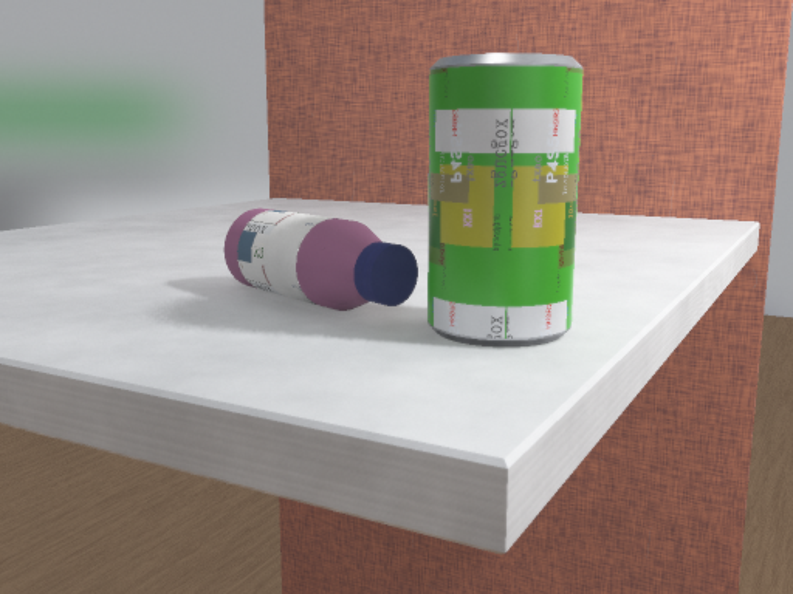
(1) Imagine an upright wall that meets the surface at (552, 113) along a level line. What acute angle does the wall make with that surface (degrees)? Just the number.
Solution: 0
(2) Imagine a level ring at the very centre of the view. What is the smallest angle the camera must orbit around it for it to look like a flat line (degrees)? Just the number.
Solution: 12
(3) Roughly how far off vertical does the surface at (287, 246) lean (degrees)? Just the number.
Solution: 24
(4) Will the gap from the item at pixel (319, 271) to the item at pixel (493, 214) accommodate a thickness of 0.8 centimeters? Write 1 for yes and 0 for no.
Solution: 1
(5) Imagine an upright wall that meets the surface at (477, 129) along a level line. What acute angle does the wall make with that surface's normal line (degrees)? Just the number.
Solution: 90
